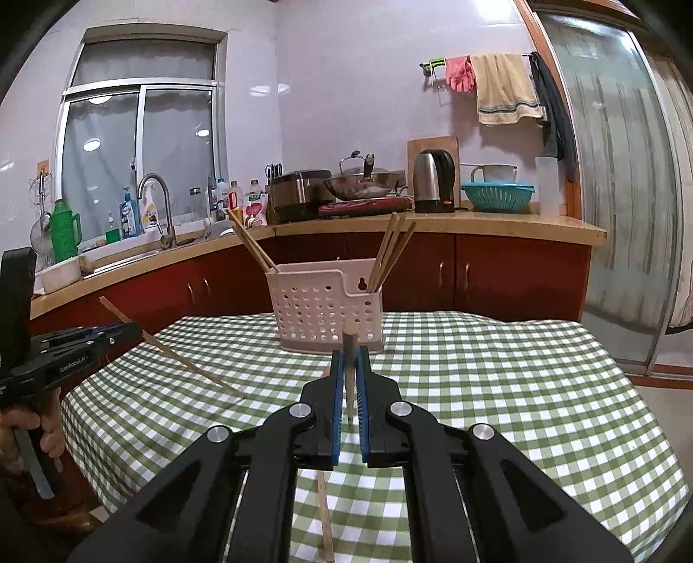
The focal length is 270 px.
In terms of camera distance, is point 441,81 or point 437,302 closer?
point 437,302

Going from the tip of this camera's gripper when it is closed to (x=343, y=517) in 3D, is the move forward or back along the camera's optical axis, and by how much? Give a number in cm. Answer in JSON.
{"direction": "forward", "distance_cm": 3.7}

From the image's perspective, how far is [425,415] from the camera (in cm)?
7.1

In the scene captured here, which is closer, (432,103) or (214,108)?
(432,103)

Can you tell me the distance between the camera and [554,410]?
22.8cm

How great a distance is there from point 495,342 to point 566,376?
0.484 feet

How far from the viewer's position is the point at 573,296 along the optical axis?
0.483 m

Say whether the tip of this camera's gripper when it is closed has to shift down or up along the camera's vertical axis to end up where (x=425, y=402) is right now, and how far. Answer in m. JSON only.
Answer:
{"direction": "down", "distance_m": 0.101}

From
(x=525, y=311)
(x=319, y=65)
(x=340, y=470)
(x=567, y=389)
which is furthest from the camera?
(x=319, y=65)

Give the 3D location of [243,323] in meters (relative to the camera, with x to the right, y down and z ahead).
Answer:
(-0.253, 0.076, 0.598)

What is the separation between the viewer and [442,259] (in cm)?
68.0

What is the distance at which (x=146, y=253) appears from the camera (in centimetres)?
104.0

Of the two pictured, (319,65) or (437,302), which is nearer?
(437,302)

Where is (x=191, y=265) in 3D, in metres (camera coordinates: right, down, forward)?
(-0.528, -0.088, 0.779)

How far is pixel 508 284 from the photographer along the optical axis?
587mm

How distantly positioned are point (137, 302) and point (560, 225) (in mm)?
1166

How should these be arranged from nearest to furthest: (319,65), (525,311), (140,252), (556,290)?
(556,290), (525,311), (140,252), (319,65)

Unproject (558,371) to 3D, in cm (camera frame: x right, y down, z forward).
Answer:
(31.4, 11.9, 29.3)

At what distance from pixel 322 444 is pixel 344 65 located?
176.0cm

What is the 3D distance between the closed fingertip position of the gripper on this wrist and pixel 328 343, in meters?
0.309

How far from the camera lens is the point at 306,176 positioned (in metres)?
1.093

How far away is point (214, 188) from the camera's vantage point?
124.3 centimetres

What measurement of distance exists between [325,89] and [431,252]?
1339mm

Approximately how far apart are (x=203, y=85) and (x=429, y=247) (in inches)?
69.74

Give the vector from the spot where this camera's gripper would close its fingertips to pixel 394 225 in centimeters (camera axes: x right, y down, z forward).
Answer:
(5.4, -11.7, 18.2)

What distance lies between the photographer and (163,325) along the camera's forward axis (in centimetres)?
70.3

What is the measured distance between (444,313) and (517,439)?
15.15 inches
